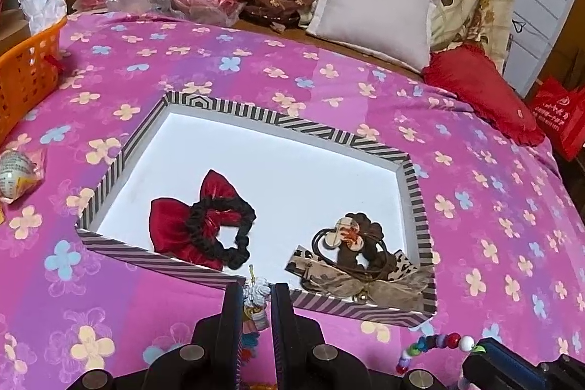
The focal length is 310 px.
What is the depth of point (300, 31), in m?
0.802
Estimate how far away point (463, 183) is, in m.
0.432
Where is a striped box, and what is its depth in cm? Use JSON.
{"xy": [99, 243], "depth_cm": 24.3}
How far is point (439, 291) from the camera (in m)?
0.298
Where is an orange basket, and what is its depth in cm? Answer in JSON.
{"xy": [5, 93], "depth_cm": 29.7}
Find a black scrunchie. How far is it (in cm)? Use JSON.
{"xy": [234, 256], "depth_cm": 27.4}
